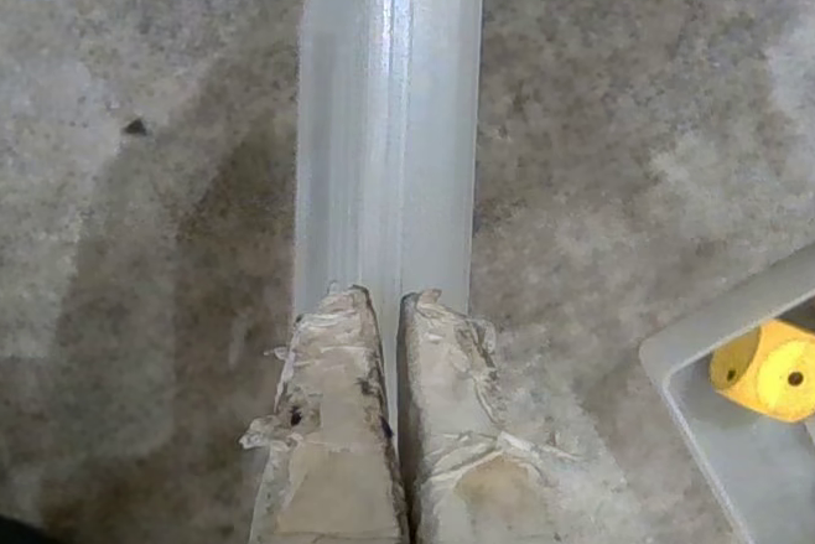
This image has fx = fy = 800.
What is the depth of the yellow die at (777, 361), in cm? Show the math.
Actual size ≈ 4.9 cm
Edges: (758, 412), (791, 326)
Size in the image = √((791 − 758)² + (412 − 326)²) = 92 px
Distance = focal length × actual size / size in the image = 800 × 4.9 / 92 = 42.6 cm
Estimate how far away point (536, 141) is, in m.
0.451
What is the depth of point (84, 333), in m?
0.496
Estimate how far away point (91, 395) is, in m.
0.506
